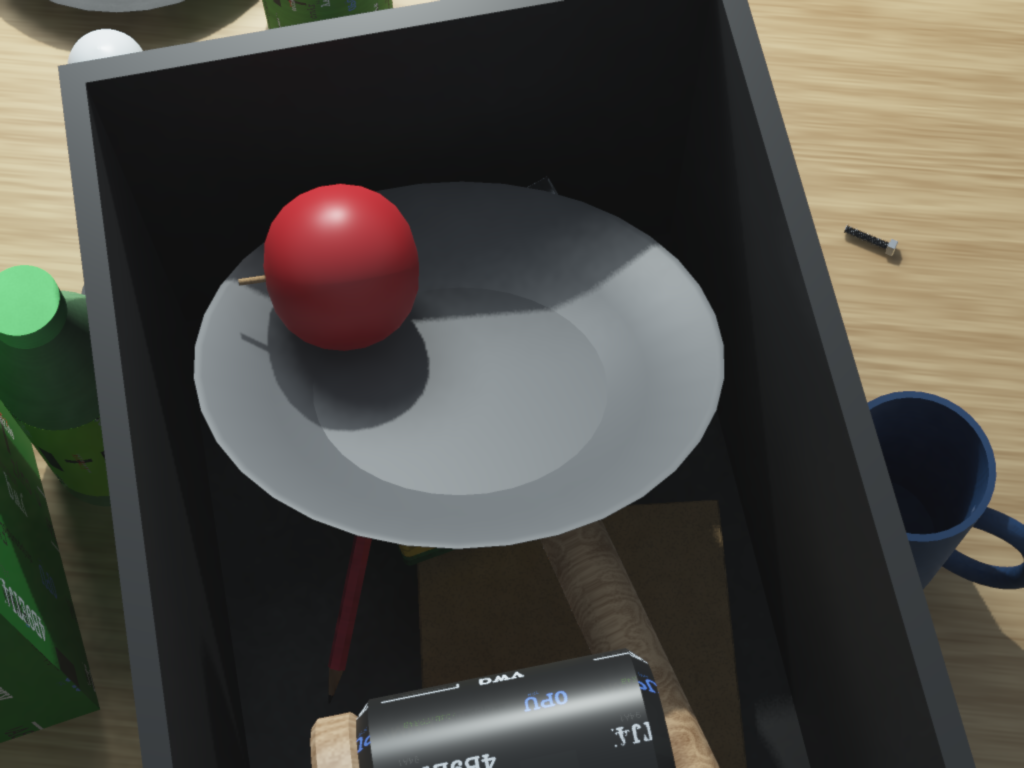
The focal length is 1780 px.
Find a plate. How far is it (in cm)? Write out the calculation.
Position in the image: (477, 380)
Opposite edges: (195, 365), (723, 365)
Apparent span = 723 - 195 = 528 px
Real span: about 19.6 cm
Depth = focal length * real span / apparent span = 1780 * 19.6 / 528 = 66.1 cm
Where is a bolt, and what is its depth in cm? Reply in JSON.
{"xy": [872, 239], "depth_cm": 87.8}
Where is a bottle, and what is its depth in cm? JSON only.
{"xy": [52, 378], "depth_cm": 71.1}
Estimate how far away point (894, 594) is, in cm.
59.0
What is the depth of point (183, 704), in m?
0.62
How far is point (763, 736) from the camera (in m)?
0.79
